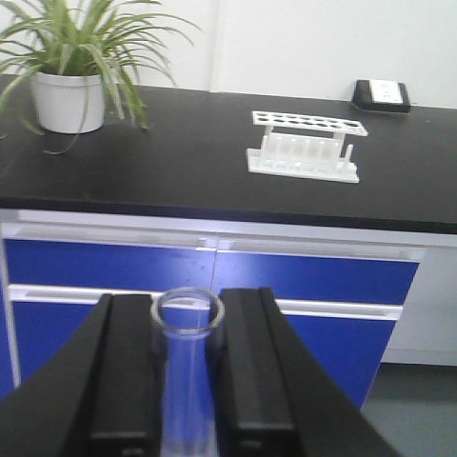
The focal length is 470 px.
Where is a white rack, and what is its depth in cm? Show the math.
Pixel: (286, 154)
Opposite edges: (303, 176), (309, 117)
Size in the image = √((309 − 303)² + (176 − 117)²) = 59 px
Real size ≈ 12.3 cm
Depth = focal length × real size ÷ size in the image = 470 × 12.3 ÷ 59 = 98.0 cm
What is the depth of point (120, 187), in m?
0.837
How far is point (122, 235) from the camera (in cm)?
84.9
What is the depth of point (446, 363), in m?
1.567
